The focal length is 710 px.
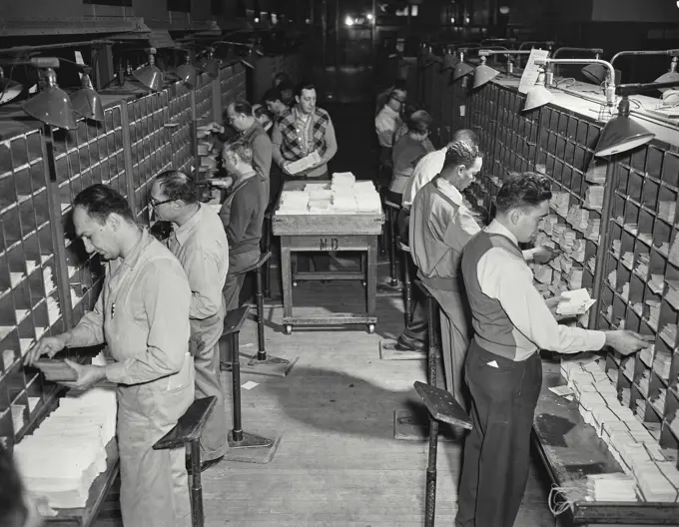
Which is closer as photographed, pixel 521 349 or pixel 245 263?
pixel 521 349

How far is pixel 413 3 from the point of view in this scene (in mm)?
22969

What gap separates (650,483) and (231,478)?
8.60 feet

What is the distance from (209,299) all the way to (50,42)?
13.6ft

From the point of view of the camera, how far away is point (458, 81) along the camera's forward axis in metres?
10.3

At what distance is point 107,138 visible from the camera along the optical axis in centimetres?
502

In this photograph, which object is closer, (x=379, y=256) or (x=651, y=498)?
(x=651, y=498)

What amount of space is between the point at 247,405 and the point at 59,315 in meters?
2.11

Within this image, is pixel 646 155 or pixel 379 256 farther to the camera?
pixel 379 256

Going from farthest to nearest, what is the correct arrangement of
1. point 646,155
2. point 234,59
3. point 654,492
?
point 234,59 > point 646,155 > point 654,492

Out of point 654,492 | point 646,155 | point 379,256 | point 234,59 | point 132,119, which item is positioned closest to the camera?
point 654,492

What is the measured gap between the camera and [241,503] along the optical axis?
14.5ft

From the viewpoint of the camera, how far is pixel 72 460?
3234 mm

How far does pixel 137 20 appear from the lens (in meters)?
7.00

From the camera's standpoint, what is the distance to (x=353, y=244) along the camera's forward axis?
6.86 metres

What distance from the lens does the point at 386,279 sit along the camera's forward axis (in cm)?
870

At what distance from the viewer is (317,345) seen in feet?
22.5

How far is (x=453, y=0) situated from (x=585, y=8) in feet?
46.1

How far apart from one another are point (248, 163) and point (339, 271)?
2484 millimetres

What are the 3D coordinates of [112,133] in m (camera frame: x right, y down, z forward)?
(-1.64, -0.94, 5.14)

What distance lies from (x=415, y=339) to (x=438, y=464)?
6.48 ft

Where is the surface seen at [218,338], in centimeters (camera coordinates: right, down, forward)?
(-79, 49, 465)

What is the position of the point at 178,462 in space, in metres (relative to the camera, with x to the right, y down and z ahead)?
(-0.86, 1.06, 3.78)
